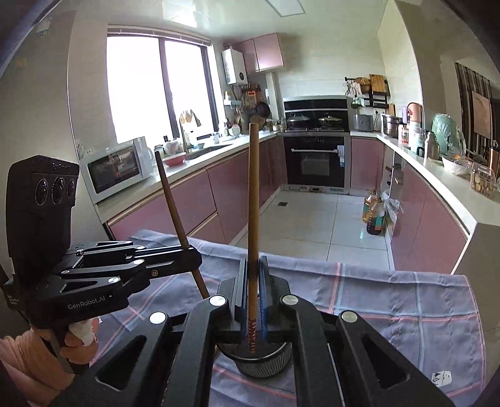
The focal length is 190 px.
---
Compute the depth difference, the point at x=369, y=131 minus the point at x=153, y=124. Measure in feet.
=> The point at x=369, y=131 is 1.1 feet farther back.
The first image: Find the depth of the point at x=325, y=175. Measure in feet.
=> It's about 7.3 feet away.
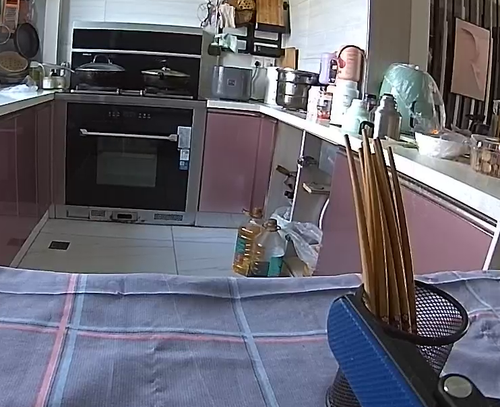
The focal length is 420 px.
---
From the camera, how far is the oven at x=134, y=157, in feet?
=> I'd say 7.9 feet.
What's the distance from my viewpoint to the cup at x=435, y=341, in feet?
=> I'd say 0.8 feet.
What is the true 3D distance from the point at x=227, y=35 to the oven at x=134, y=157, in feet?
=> Roughly 3.7 feet.
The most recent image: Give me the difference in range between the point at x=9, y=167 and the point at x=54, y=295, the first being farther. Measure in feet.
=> The point at x=9, y=167 is 3.8 feet farther back.
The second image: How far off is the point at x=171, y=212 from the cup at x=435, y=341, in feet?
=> Approximately 7.9 feet.
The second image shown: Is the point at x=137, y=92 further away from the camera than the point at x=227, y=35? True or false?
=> False.
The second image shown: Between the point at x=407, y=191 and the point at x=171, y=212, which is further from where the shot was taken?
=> I'd go with the point at x=171, y=212.
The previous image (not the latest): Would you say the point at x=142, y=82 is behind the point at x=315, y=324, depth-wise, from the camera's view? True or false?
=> True.
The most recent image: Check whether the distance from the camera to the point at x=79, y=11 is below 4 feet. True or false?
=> False.
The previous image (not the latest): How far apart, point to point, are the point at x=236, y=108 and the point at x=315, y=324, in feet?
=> Straight line: 8.8 feet.
